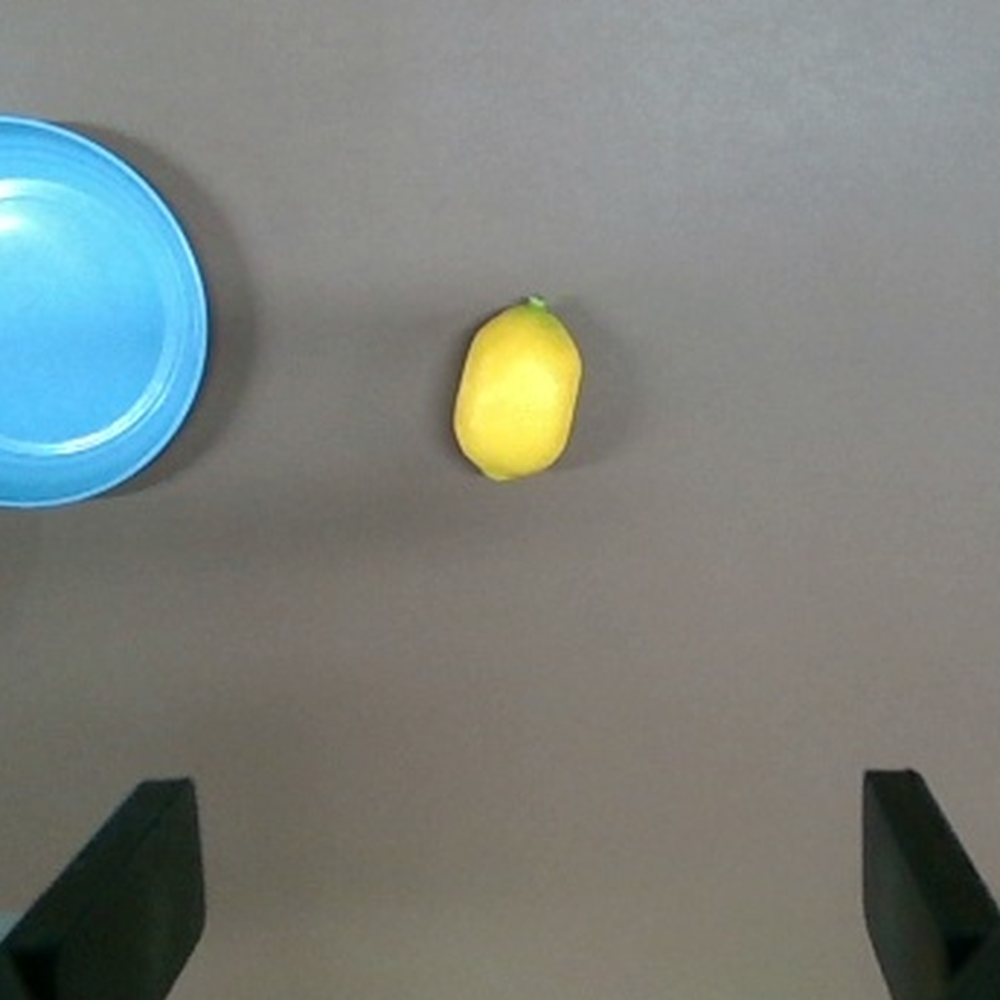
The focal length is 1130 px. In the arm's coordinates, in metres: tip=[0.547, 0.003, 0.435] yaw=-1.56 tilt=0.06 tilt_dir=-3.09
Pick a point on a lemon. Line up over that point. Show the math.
Lemon: pixel (518, 393)
Spot straight below the gripper: (575, 366)
Gap right in the image ≈ -0.026 m
Gap up in the image ≈ -0.010 m
Image right, in the arm's axes = (cos(yaw), sin(yaw)) = (cos(-1.56), sin(-1.56)) = (0.011, -1.000)
Image up, in the arm's axes = (-sin(yaw), cos(yaw)) = (1.000, 0.011)
Move = gap right · image right + gap up · image up = -0.026 · (0.011, -1.000) + (-0.010) · (1.000, 0.011) = (-0.010, 0.026) m
New position = tip + move = (0.547, 0.003) + (-0.010, 0.026) = (0.537, 0.029) m
Distance to move = √((-0.010)² + 0.026²) = 0.028 m
Lined up already (within 0.02 m)? 0.028 ≥ 0.02, so no
